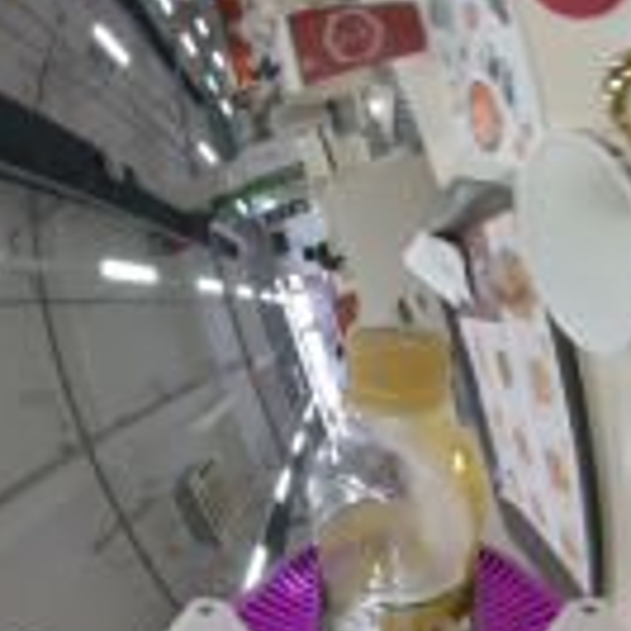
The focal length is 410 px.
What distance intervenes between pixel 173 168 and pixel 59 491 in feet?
16.929

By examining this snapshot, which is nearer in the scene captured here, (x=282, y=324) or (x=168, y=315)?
(x=168, y=315)

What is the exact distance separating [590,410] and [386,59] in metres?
0.347

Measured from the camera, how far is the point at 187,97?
682.9 centimetres

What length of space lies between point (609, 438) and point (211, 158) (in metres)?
7.999

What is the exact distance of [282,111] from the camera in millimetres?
5683

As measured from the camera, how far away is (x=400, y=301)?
0.687 m

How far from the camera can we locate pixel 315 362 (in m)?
7.997

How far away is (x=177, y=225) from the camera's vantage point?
6.071 meters

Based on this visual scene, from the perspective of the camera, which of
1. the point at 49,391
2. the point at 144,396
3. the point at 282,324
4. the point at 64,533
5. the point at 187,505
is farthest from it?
the point at 282,324

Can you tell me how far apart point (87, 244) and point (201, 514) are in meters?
3.371

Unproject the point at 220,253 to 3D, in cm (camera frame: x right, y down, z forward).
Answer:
(-174.7, -115.1, 737.7)

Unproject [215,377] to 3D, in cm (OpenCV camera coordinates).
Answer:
(-162.8, 93.0, 651.3)

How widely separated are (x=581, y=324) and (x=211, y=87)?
855.0 centimetres

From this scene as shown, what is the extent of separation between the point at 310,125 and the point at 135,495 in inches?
208.17

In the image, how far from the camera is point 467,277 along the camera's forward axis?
40.5 centimetres

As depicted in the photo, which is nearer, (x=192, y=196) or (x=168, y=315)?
(x=168, y=315)

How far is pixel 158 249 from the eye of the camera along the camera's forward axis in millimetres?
6160

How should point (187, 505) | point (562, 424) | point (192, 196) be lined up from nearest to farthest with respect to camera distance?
1. point (562, 424)
2. point (187, 505)
3. point (192, 196)

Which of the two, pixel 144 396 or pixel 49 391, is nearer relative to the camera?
pixel 49 391

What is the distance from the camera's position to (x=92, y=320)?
4.220m

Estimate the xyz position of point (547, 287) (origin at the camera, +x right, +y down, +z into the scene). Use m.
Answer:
(0.090, -0.014, 0.146)

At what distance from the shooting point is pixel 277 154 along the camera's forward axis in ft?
20.379
